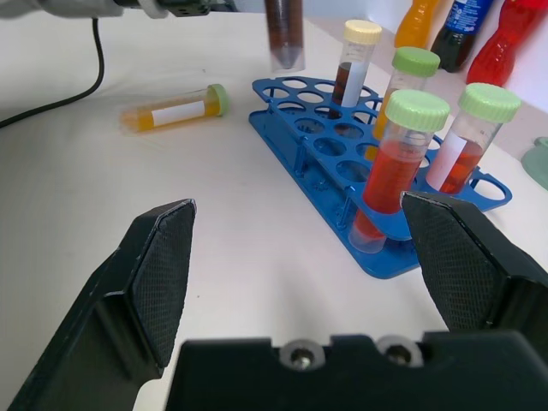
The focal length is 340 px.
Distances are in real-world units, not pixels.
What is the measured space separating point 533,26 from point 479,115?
0.434 meters

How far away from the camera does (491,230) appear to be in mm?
72

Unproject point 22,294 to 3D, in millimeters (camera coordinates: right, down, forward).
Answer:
(-149, 54, 200)

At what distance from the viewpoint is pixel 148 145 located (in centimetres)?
32.8

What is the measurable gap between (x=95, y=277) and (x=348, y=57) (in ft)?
1.020

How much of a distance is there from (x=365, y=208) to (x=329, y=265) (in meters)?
0.051

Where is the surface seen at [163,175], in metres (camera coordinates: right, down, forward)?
(-0.094, -0.026, 0.296)

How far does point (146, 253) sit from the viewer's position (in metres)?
0.069

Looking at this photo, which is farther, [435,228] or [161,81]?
[161,81]

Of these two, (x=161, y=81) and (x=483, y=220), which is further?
(x=161, y=81)

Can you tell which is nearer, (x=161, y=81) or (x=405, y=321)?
(x=405, y=321)

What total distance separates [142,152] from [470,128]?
10.62 inches

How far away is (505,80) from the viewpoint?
0.545 m

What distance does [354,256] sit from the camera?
0.252 m

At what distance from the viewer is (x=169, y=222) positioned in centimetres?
8.2

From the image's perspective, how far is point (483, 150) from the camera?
0.748 feet

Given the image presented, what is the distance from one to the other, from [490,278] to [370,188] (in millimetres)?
165

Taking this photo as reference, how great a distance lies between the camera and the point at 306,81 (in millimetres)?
379

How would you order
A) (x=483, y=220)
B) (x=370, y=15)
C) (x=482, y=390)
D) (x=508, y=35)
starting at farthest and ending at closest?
(x=370, y=15), (x=508, y=35), (x=483, y=220), (x=482, y=390)

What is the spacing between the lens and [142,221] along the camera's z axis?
79mm

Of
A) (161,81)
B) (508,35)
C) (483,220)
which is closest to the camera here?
(483,220)

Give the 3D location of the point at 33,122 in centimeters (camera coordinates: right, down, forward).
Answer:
(-23.5, -8.2, 33.0)

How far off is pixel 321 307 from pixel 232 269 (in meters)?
0.065
